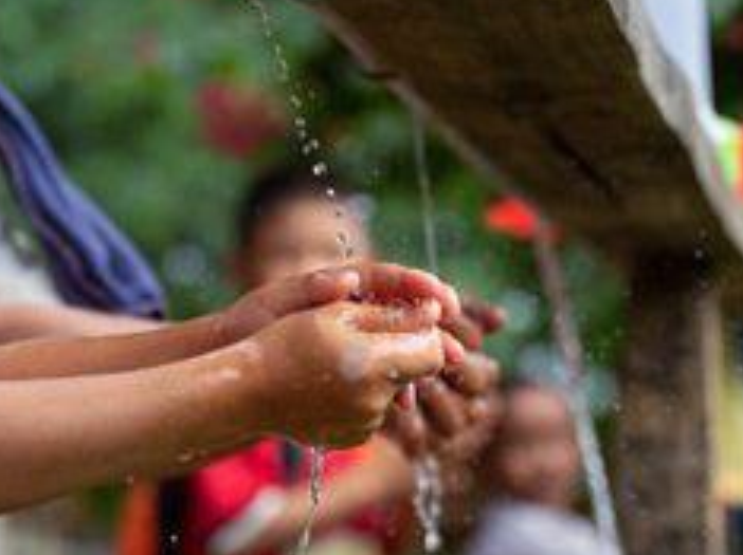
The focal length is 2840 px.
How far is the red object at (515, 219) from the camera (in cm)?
398.2
